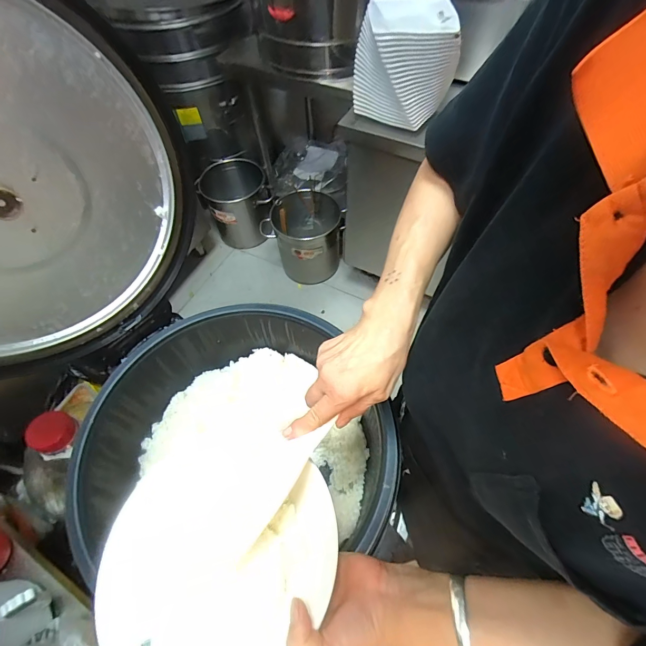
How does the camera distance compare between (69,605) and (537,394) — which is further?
(69,605)

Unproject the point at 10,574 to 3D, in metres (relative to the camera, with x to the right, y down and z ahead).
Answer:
(-0.611, 0.491, 0.681)

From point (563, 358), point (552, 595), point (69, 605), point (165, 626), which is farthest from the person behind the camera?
point (69, 605)

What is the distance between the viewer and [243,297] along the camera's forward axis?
177.0 centimetres

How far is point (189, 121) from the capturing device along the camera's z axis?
1498 millimetres

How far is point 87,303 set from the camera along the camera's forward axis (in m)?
0.50

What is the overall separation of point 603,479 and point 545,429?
3.4cm

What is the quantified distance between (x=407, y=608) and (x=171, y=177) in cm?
57.8

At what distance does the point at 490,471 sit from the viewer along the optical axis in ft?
0.79

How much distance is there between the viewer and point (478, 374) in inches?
10.12

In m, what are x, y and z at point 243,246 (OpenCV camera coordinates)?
(-0.416, -0.400, 1.831)

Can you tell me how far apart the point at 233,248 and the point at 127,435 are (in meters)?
1.40

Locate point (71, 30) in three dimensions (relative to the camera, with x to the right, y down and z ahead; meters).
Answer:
(-0.263, -0.306, 0.365)

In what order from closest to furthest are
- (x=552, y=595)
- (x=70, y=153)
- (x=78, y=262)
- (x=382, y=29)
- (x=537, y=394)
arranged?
(x=537, y=394) < (x=552, y=595) < (x=70, y=153) < (x=78, y=262) < (x=382, y=29)

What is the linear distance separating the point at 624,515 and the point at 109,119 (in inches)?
23.09

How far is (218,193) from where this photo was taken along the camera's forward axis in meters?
1.69

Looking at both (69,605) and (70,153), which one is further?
(69,605)

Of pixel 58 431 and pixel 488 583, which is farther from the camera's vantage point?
pixel 58 431

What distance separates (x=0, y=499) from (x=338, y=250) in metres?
1.42

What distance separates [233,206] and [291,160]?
47.0cm

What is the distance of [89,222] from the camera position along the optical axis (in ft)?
1.51

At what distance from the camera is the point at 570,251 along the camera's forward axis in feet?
0.63

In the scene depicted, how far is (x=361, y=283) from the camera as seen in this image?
1.68 m
